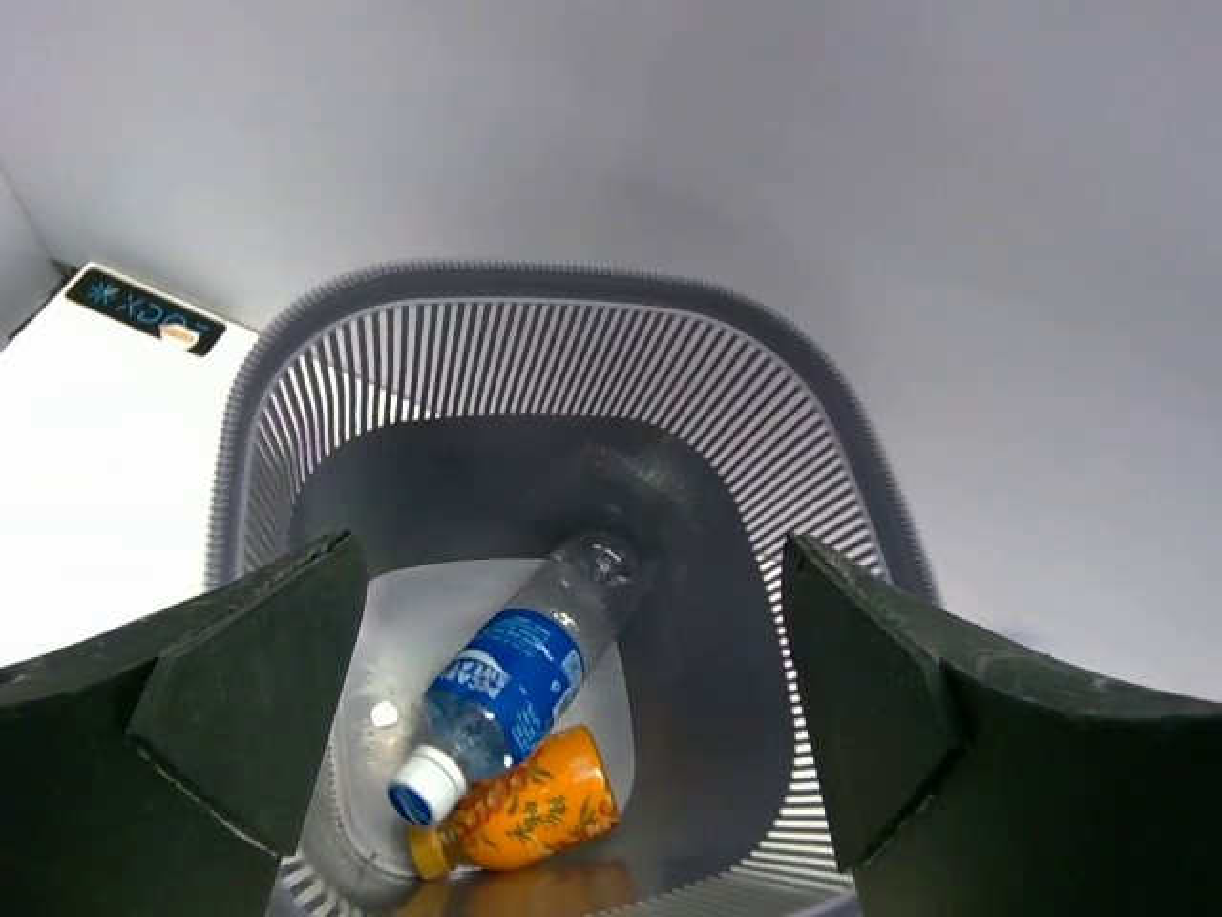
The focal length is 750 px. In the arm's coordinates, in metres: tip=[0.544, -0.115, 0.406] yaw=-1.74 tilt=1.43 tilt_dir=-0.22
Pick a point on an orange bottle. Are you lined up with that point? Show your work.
Orange bottle: pixel (554, 803)
Going straight down, the gripper lands at: (408, 769)
Error right in the picture ≈ 0.082 m
Error up in the picture ≈ -0.012 m
Picture right, in the arm's axes = (cos(yaw), sin(yaw)) = (cos(-1.74), sin(-1.74)) = (-0.168, -0.986)
Picture up, in the arm's axes = (-sin(yaw), cos(yaw)) = (0.986, -0.168)
Move = error right × picture right + error up × picture up = 0.082 × (-0.168, -0.986) + (-0.012) × (0.986, -0.168) = (-0.026, -0.079) m
New position = tip + move = (0.544, -0.115) + (-0.026, -0.079) = (0.518, -0.194) m
Length of the move = √((-0.026)² + (-0.079)²) = 0.083 m
Lined up (within 0.02 m)? 0.083 ≥ 0.02, so no
